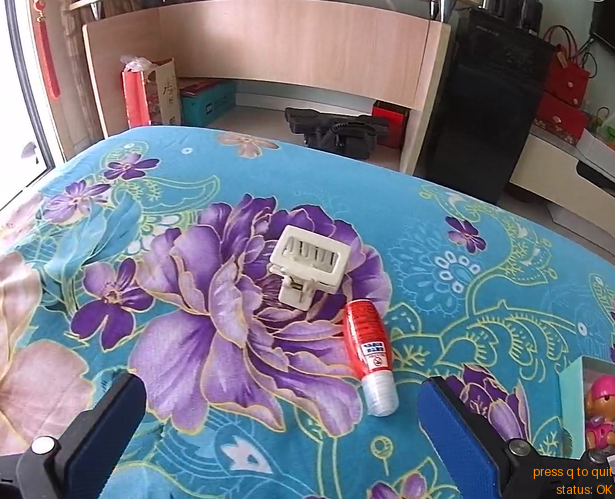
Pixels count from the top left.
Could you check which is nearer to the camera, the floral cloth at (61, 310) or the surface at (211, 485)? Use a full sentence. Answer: Of the floral cloth at (61, 310) and the surface at (211, 485), the shallower in depth is the surface at (211, 485).
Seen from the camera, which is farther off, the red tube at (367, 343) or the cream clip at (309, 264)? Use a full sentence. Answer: Comparing the red tube at (367, 343) with the cream clip at (309, 264), the object at greater depth is the cream clip.
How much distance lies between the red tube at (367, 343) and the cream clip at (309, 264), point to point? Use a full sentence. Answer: As the crow flies, the red tube at (367, 343) to the cream clip at (309, 264) is 6.8 centimetres.
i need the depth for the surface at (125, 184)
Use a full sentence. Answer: From where the picture was taken, the surface at (125, 184) is about 30.1 centimetres away.
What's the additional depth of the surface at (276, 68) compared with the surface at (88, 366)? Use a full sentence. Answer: The depth of the surface at (276, 68) exceeds that of the surface at (88, 366) by 107.9 centimetres.
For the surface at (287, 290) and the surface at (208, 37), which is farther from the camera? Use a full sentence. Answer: When the surface at (287, 290) and the surface at (208, 37) are compared by camera distance, the farther is the surface at (208, 37).
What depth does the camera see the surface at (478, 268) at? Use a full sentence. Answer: The distance between the lens and the surface at (478, 268) is 26.0 centimetres.
